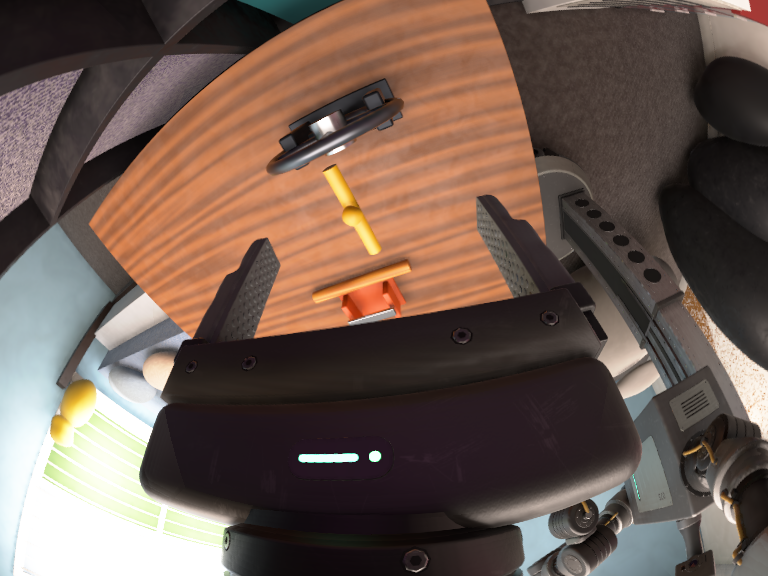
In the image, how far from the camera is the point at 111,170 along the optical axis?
435mm

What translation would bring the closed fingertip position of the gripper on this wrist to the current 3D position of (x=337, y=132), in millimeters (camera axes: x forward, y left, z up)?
(95, 36, 114)

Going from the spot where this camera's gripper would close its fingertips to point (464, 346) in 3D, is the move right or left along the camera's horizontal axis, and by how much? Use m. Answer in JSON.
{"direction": "right", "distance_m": 0.023}

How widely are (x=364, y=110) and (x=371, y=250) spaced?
208 mm

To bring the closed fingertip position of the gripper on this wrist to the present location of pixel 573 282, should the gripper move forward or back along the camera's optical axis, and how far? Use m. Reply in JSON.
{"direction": "back", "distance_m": 0.069}

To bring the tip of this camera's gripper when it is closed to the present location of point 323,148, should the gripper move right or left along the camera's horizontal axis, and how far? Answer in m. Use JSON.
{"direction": "left", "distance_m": 0.050}

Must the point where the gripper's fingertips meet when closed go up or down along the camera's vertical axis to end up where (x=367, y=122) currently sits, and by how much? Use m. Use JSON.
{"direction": "up", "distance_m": 0.126}

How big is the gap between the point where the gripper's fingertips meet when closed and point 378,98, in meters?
0.24

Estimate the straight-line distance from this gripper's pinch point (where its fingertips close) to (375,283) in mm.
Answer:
468

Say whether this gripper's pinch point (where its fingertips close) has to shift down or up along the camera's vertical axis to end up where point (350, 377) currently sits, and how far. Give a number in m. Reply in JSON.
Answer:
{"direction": "down", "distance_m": 0.048}

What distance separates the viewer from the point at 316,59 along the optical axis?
0.34m

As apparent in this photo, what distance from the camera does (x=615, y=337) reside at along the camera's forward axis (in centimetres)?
110.7

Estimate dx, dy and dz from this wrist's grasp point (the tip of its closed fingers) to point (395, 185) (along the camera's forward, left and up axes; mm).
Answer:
(333, -26, 146)

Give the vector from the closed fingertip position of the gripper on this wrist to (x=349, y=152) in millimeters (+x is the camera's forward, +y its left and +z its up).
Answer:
(294, 50, 191)

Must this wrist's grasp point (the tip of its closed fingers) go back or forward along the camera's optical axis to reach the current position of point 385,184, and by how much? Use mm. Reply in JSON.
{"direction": "forward", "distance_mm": 332}

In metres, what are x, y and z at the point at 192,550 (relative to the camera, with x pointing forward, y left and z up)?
(1.396, 1.631, -2.236)

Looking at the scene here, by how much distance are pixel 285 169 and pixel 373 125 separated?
9.8 centimetres

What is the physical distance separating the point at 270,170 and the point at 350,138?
0.333 ft

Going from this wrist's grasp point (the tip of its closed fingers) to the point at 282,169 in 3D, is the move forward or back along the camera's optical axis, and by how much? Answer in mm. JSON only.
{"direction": "forward", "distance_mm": 122}

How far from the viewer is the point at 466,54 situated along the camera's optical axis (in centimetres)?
33.1
